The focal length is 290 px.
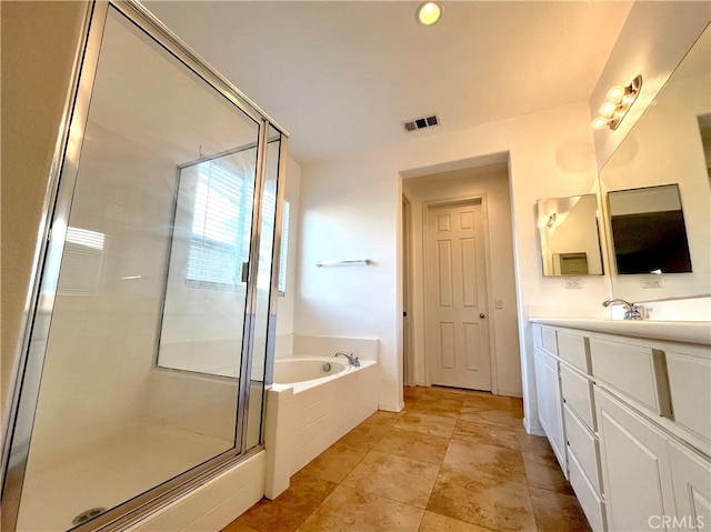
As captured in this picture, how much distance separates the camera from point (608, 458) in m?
0.84

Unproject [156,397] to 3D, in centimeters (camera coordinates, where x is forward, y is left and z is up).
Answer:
(176, 123, -81)

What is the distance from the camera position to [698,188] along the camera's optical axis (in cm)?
118

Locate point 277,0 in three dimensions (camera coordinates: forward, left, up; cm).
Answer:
(157, 43, 146)

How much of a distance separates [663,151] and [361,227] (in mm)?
2116

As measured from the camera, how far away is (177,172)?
2.08 metres

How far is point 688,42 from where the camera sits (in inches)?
48.6

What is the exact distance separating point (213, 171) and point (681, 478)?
8.36 ft

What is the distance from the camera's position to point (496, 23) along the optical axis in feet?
5.50

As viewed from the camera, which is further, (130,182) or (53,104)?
(130,182)

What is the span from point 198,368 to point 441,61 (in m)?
2.59

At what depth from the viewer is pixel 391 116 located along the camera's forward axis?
8.18ft

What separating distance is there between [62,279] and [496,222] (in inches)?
148

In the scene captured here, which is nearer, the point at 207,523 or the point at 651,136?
the point at 207,523

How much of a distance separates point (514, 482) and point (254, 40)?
2966 millimetres

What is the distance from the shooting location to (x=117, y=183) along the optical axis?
175 cm

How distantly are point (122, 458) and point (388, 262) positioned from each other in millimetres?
2222

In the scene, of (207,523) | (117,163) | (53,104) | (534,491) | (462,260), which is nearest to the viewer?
(53,104)

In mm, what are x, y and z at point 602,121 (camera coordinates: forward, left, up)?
(1892, -1639, 957)

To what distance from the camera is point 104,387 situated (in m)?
1.65

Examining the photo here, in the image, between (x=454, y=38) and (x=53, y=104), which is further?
(x=454, y=38)

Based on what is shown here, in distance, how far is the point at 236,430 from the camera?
1405 mm

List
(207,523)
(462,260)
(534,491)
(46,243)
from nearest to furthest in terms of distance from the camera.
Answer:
(46,243), (207,523), (534,491), (462,260)
